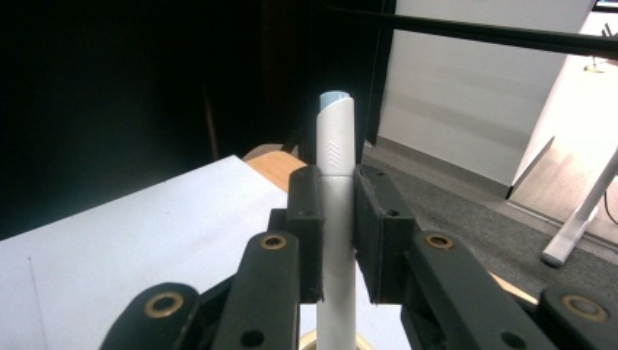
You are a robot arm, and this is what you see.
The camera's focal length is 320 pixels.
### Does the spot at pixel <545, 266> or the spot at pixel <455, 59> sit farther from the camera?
spot at pixel <455, 59>

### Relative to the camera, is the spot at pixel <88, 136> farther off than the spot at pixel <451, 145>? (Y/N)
N

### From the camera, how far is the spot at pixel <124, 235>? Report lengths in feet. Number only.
1.3

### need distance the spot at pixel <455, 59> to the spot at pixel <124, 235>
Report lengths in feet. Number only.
4.9

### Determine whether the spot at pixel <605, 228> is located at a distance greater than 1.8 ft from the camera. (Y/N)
Y

